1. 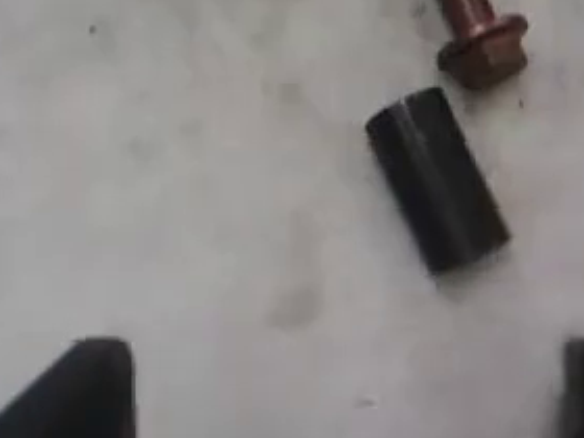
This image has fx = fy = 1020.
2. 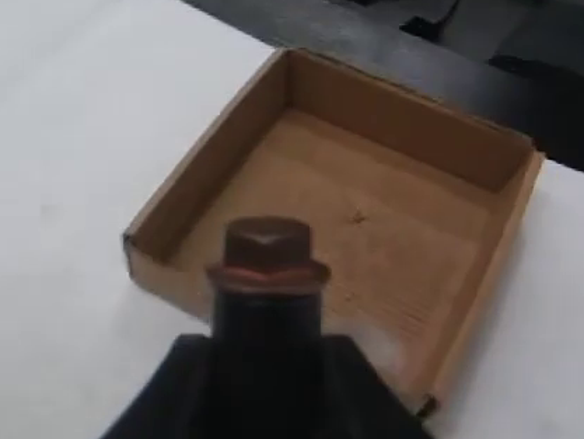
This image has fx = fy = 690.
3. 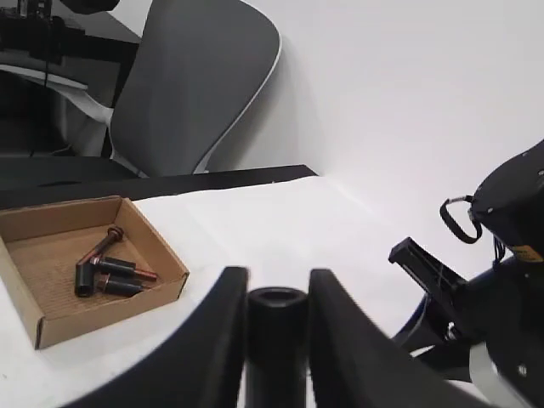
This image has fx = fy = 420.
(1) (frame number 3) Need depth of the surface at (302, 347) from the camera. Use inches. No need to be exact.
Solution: 4 inches
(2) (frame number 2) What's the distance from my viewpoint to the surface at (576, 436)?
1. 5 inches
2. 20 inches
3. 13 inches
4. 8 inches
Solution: 3
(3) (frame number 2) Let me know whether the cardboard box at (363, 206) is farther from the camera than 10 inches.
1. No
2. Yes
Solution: 2
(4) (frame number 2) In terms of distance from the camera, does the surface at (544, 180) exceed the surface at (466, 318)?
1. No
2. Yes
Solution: 2
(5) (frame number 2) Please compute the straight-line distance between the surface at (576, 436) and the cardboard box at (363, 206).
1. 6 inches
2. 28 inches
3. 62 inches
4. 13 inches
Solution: 1
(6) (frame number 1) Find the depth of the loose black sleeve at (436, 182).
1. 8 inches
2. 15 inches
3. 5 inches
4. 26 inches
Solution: 1
